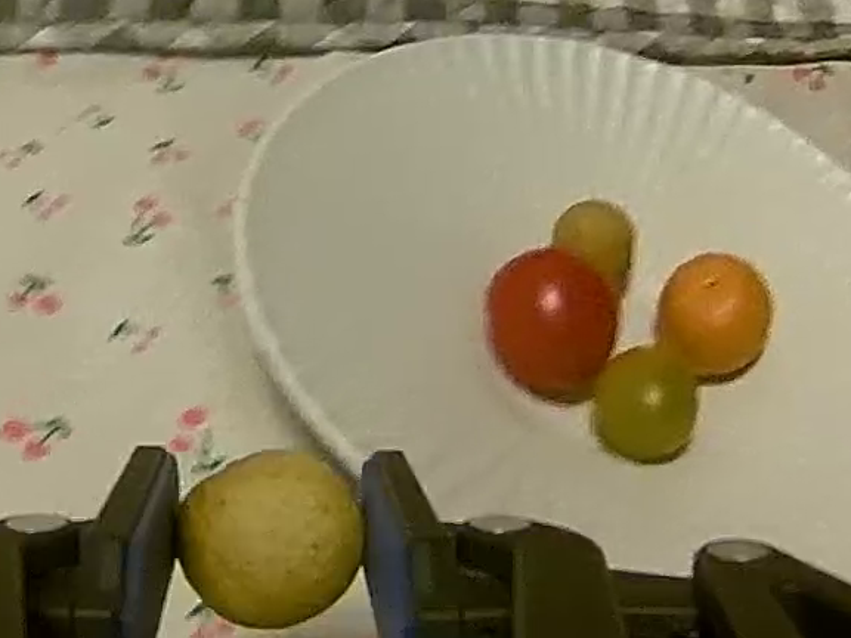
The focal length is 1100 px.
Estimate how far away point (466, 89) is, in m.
0.342
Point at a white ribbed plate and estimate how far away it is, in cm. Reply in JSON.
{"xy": [404, 170], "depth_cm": 32.0}
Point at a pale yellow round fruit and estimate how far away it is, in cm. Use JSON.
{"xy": [272, 539], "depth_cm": 13.6}
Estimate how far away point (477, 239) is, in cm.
32.2
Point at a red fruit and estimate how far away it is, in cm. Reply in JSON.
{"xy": [550, 316], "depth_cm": 27.8}
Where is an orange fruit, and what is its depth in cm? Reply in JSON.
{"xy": [711, 316], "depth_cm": 28.8}
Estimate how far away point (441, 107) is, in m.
0.336
